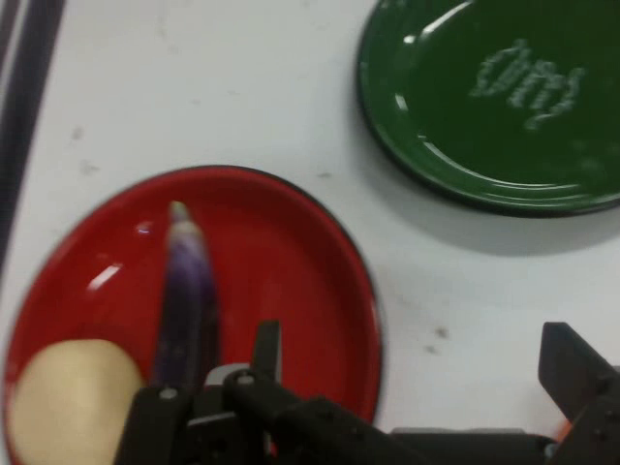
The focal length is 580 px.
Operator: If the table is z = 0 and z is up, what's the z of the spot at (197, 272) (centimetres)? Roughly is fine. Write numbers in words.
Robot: three centimetres
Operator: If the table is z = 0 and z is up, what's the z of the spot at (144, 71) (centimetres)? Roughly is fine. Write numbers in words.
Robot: zero centimetres
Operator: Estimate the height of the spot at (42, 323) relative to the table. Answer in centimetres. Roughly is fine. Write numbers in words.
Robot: two centimetres
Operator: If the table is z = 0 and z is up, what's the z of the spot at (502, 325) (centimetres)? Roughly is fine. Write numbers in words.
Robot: zero centimetres
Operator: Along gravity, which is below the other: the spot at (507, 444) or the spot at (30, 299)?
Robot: the spot at (30, 299)
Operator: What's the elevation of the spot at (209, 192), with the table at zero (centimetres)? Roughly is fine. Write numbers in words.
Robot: two centimetres
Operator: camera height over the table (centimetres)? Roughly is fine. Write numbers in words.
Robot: thirty-three centimetres
